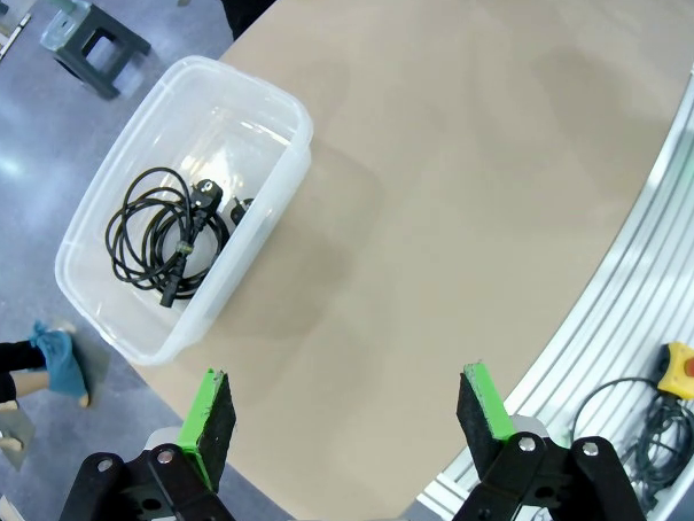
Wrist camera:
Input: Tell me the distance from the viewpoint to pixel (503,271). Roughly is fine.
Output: 47cm.
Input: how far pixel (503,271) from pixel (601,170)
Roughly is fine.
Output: 20cm.
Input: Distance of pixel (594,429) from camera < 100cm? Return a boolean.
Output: True
